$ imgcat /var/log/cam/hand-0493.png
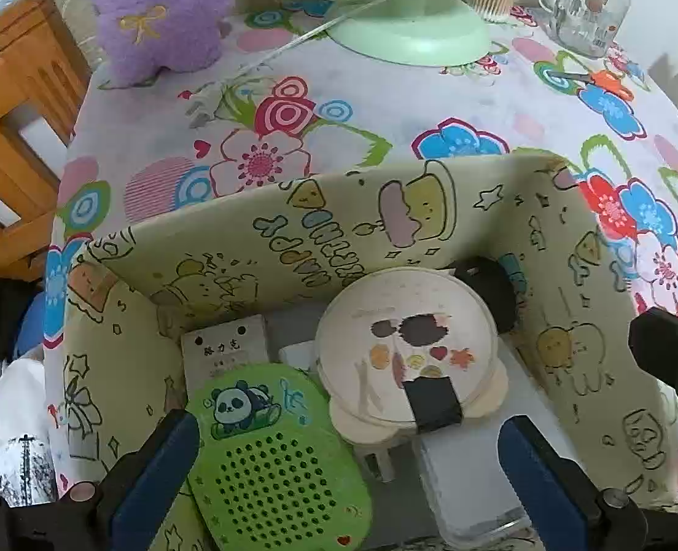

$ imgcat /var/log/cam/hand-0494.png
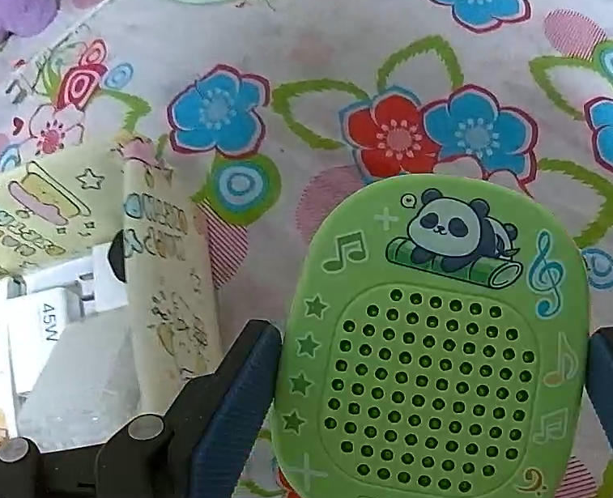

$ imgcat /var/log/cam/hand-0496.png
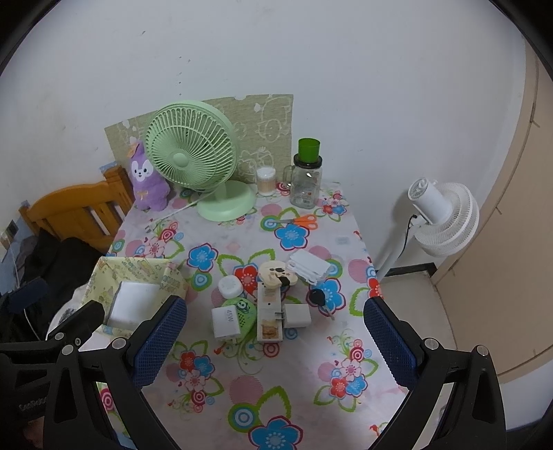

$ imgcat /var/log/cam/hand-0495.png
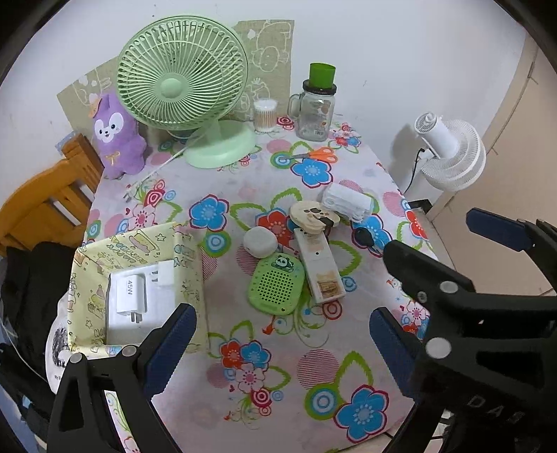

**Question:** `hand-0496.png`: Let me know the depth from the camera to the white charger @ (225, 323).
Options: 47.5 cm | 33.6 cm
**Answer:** 33.6 cm

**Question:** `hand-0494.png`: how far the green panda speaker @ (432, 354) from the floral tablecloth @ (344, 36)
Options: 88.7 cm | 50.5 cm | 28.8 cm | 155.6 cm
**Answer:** 28.8 cm

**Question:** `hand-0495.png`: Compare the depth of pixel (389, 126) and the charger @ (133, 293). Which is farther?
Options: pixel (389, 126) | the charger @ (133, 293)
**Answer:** pixel (389, 126)

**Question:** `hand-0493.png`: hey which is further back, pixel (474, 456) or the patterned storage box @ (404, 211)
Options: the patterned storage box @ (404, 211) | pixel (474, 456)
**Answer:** the patterned storage box @ (404, 211)

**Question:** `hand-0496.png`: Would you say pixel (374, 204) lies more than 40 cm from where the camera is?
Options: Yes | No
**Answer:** Yes

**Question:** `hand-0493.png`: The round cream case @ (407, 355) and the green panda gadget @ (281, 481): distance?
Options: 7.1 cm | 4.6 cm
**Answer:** 7.1 cm

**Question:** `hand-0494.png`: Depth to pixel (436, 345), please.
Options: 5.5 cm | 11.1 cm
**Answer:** 11.1 cm

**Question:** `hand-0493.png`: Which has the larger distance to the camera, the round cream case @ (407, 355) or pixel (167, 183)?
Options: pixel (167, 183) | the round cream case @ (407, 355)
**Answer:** pixel (167, 183)

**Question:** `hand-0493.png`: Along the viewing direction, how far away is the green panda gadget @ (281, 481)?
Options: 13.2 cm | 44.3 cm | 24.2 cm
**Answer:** 13.2 cm

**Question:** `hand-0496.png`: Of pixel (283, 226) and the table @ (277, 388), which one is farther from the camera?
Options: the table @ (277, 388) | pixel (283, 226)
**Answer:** pixel (283, 226)

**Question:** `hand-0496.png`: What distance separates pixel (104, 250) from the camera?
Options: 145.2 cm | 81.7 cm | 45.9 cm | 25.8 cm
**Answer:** 81.7 cm

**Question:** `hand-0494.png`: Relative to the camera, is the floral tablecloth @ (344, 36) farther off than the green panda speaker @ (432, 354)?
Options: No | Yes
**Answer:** Yes

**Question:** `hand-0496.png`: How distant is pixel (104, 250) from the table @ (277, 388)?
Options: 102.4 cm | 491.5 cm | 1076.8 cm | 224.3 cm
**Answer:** 102.4 cm

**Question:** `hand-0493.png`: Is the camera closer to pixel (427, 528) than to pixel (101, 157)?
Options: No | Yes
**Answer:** Yes

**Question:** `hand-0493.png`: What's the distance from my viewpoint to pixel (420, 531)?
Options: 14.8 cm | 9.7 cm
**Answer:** 14.8 cm

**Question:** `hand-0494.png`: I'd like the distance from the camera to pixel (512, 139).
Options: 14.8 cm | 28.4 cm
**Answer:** 28.4 cm

